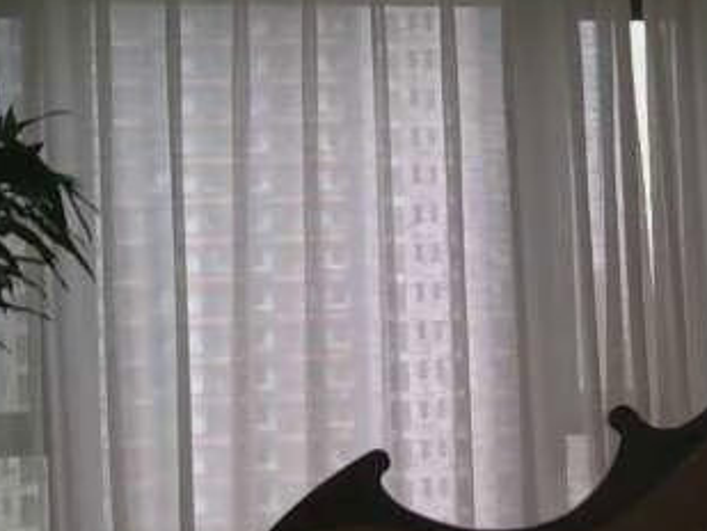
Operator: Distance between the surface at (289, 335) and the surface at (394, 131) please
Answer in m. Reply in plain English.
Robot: The straight-line distance between the surface at (289, 335) and the surface at (394, 131) is 0.645 m.
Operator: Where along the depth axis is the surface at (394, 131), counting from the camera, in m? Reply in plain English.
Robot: Along the camera's viewing axis, the surface at (394, 131) is 2.616 m out.
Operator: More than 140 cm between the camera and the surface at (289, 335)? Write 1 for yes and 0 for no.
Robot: 1
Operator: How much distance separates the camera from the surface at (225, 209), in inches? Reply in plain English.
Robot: From where the picture was taken, the surface at (225, 209) is about 102.2 in away.
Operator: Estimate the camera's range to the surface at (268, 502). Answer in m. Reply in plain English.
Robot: The distance between the lens and the surface at (268, 502) is 2.462 m.
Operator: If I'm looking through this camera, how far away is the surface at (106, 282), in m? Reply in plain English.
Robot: The estimated depth of the surface at (106, 282) from the camera is 2.563 m.
